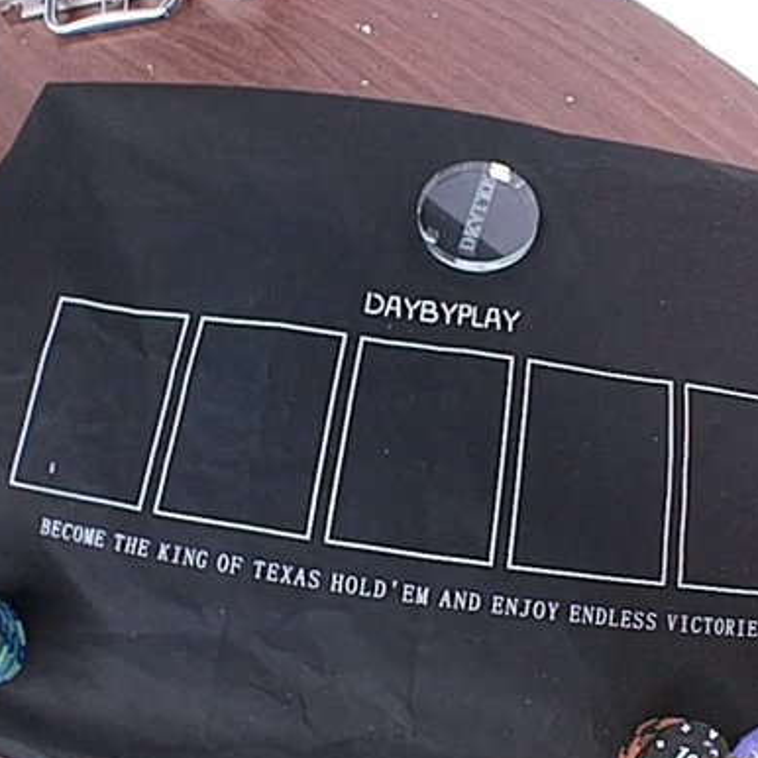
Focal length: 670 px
Q: width of the dealer disc @ (476, 207)? Tell me briefly.
A: 6.0 centimetres, roughly.
Q: What distance is the dealer disc @ (476, 207) from the camera at? Tell me briefly.
A: Approximately 31.2 centimetres.
